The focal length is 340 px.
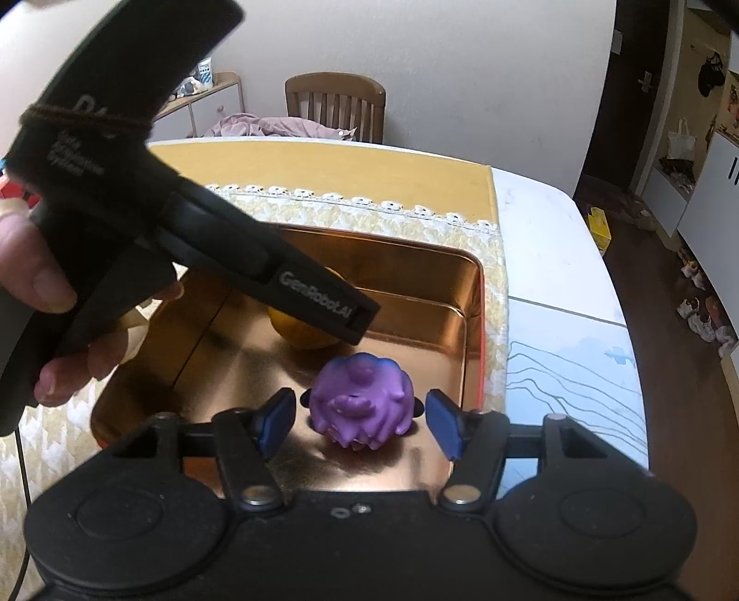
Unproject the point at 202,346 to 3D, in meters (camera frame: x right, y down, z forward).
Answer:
(-0.115, 0.022, 0.229)

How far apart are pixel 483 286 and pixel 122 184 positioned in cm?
18.3

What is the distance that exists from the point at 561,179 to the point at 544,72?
1.324ft

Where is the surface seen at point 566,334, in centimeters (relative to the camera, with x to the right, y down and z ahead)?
(17.1, 1.5, 25.2)

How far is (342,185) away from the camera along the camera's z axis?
15.76 inches

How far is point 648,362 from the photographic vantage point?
108.6 cm

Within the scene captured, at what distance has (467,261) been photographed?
0.213m

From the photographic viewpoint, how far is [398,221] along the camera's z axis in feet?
1.142

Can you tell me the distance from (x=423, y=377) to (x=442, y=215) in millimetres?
206

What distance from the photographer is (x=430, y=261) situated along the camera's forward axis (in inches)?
8.97

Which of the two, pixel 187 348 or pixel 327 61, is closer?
pixel 187 348

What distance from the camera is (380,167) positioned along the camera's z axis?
1.431 feet

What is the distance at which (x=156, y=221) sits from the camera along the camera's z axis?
0.081 meters

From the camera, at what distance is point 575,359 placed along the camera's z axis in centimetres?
23.5

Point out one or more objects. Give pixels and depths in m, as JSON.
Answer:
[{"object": "tin floor", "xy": [221, 361], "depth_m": 0.228}, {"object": "orange", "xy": [300, 334], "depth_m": 0.200}]

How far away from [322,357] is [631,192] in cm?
307.3

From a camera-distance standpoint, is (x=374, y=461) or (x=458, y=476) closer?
(x=458, y=476)

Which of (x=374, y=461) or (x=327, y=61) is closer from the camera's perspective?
(x=374, y=461)
